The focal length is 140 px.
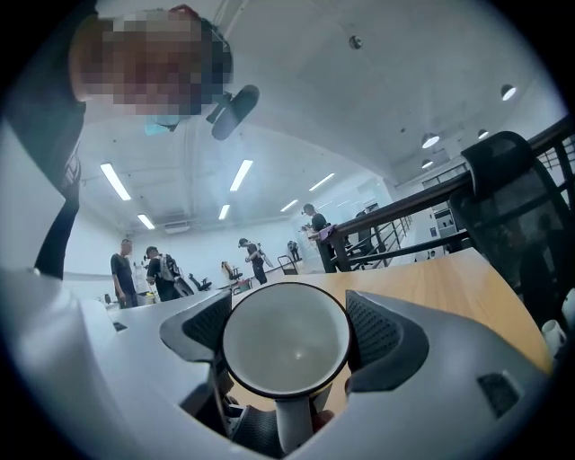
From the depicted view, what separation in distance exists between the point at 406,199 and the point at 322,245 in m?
0.610

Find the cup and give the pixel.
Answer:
(286, 346)

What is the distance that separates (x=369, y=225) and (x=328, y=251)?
38.4cm

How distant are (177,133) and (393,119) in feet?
15.573

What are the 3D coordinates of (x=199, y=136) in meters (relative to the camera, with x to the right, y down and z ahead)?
(-1.737, -1.789, 2.083)

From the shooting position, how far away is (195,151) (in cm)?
236.2

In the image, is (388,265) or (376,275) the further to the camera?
(388,265)

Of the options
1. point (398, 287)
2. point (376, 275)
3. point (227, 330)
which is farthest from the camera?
point (376, 275)

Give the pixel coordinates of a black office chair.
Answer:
[512, 198]

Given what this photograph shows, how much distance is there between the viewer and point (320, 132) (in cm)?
150.9

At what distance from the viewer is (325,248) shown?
0.975 m

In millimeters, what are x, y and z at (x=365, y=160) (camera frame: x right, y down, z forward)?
(1619, -1402, 2449)

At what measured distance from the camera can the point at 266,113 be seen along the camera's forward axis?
1.069 m

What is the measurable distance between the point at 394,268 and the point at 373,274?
0.097 m

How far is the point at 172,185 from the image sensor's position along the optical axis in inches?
114.15

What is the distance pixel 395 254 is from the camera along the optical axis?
0.583 meters

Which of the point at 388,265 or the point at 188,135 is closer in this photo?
the point at 388,265

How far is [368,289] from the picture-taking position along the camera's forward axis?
41.0cm

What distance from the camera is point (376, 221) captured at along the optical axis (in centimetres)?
63.7
